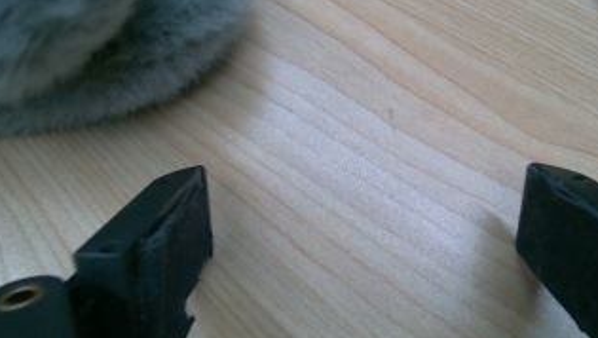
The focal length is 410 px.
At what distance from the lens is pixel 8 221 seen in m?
0.112

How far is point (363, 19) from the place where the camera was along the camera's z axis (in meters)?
0.140

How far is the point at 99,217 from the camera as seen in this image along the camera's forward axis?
0.364 ft

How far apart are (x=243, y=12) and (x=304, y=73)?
2.8 centimetres

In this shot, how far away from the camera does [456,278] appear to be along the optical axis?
9.7cm

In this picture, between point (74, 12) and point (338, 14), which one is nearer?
point (74, 12)

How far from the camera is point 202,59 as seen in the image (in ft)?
0.410

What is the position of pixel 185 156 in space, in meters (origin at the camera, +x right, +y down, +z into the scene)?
(-0.031, -0.004, 0.118)

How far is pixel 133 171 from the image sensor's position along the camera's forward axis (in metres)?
0.117

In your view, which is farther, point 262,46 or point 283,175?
point 262,46

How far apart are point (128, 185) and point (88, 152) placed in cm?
1.7

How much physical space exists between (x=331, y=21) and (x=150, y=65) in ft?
0.199

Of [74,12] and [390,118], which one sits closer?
[74,12]

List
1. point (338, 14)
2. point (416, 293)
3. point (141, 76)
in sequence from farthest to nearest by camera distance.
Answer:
1. point (338, 14)
2. point (141, 76)
3. point (416, 293)

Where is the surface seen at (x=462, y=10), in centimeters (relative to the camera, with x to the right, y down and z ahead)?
(5.7, -5.6, 14.0)

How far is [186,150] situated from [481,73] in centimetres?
9.3

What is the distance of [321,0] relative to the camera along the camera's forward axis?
0.476 feet

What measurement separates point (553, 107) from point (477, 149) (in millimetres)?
30

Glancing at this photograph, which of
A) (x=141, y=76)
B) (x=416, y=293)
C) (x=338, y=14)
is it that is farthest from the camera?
(x=338, y=14)

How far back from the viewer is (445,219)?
10.4 cm

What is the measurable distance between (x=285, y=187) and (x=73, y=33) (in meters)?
0.064

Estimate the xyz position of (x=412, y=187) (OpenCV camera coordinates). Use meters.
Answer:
(0.031, 0.005, 0.109)

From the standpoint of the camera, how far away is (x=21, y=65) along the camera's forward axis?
104 millimetres
